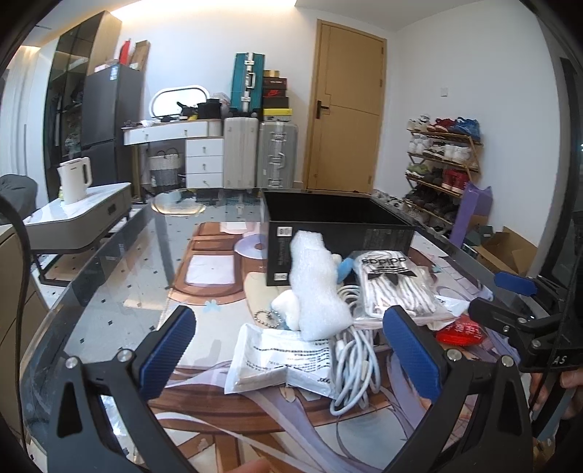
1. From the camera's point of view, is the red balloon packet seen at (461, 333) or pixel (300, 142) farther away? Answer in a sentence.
Checking pixel (300, 142) against the red balloon packet seen at (461, 333), the farther from the camera turns out to be pixel (300, 142).
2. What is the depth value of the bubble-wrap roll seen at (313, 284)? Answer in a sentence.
The bubble-wrap roll seen at (313, 284) appears at a camera distance of 17 centimetres.
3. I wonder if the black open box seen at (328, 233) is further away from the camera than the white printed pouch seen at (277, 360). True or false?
True
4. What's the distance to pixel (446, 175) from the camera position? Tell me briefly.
Measured from the camera, pixel (446, 175) is 132 centimetres away.
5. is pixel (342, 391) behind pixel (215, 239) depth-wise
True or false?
False
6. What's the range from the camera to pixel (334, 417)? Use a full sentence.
The distance between the camera and pixel (334, 417) comes out to 11 centimetres.
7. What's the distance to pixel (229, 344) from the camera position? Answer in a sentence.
Judging by eye, pixel (229, 344) is 16 centimetres from the camera.
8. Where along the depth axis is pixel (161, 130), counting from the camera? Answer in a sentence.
From the viewpoint of this photo, pixel (161, 130) is 157 centimetres away.
